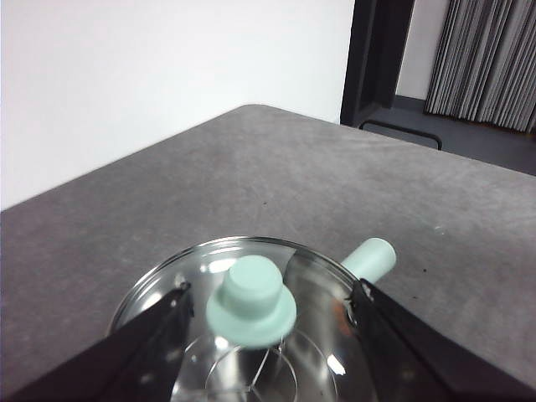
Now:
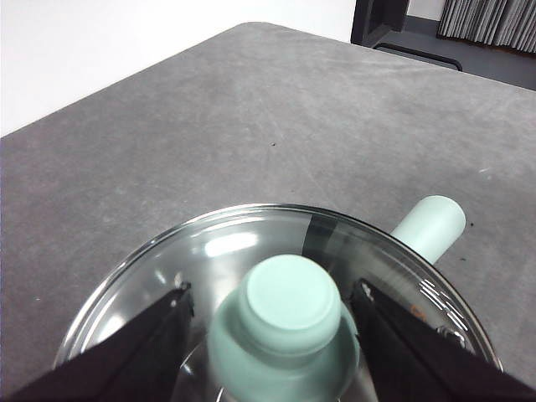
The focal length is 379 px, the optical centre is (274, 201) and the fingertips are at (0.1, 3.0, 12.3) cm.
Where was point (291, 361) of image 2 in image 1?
[256, 313]
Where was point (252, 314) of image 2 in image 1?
[233, 285]
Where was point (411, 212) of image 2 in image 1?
[355, 250]
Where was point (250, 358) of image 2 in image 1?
[233, 315]
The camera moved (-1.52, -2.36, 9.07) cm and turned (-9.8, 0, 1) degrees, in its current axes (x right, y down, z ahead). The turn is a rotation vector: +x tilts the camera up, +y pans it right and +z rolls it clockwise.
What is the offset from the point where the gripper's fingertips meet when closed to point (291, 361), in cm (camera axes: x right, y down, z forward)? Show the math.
In image 1: (256, 313)
Lens distortion: small
With the camera's turn undone = (256, 313) rotated by (9.8, 0, -1) degrees = (258, 246)
Parallax in y = 246 - 361 = -115 px
Pixels from centre = 246 - 201 = 45 px
Depth = (focal length * move down - pixels from centre * move ahead) / parallax = (379 * (-2.36) - 45 * 9.07) / (-115) = (-894.44 - 408.15) / (-115) = -1302.59 / (-115) = 11.3 cm
Right of the camera = (x - centre x) * depth / focal length = (291 - 274) * 11.3 / 379 = 0.5 cm
Down from the camera = (y - centre y) * depth / focal length = (361 - 201) * 11.3 / 379 = 4.8 cm
Offset = (right, down, depth) - fingertips = (0.5, 4.8, 11.3) - (0.1, 3.0, 12.3) = (0.4, 1.8, -1.0) cm
Between the fingers? maybe
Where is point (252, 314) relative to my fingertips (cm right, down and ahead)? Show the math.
In image 1: (233, 285)
Lens distortion: small
With the camera's turn undone = (233, 285) rotated by (9.8, 0, -1) degrees = (235, 220)
Parallax in y = 220 - 314 = -94 px
Pixels from centre = 220 - 201 = 19 px
Depth = (focal length * move down - pixels from centre * move ahead) / parallax = (379 * (-2.36) - 19 * 9.07) / (-94) = (-894.44 - 172.33) / (-94) = -1066.77 / (-94) = 11.3 cm
Right of the camera = (x - centre x) * depth / focal length = (252 - 274) * 11.3 / 379 = -0.7 cm
Down from the camera = (y - centre y) * depth / focal length = (314 - 201) * 11.3 / 379 = 3.4 cm
Offset = (right, down, depth) - fingertips = (-0.7, 3.4, 11.3) - (0.1, 3.0, 12.3) = (-0.8, 0.4, -1.0) cm
Between the fingers? yes
